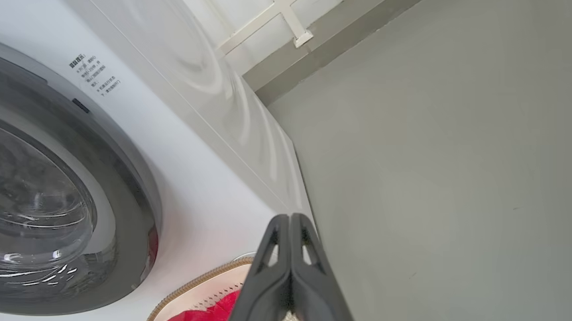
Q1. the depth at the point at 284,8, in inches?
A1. 49.8

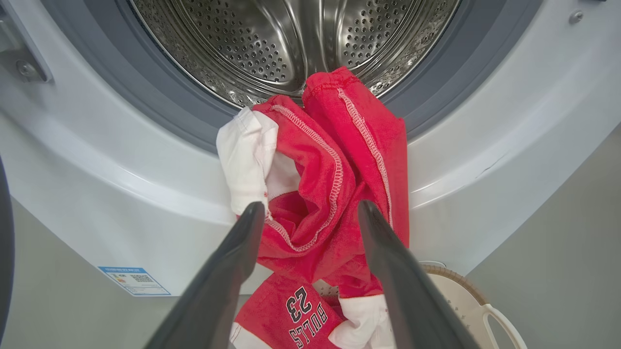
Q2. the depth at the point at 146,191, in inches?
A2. 9.9

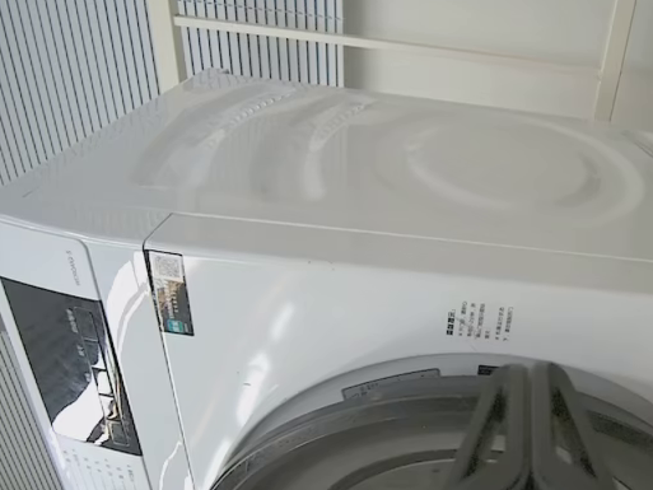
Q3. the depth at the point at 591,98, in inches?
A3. 51.2

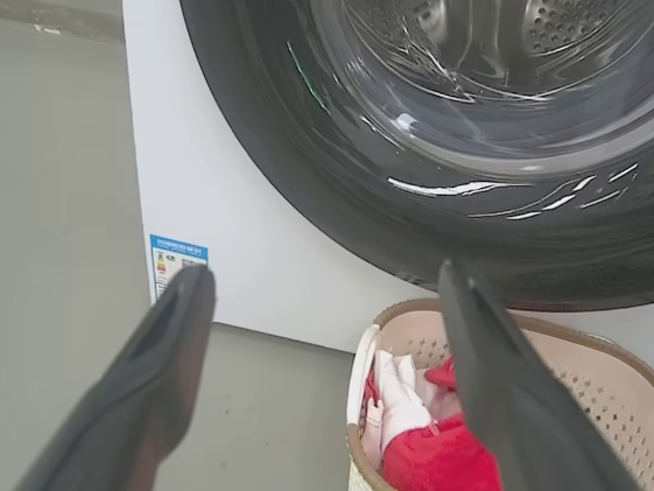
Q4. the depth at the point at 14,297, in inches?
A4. 25.5

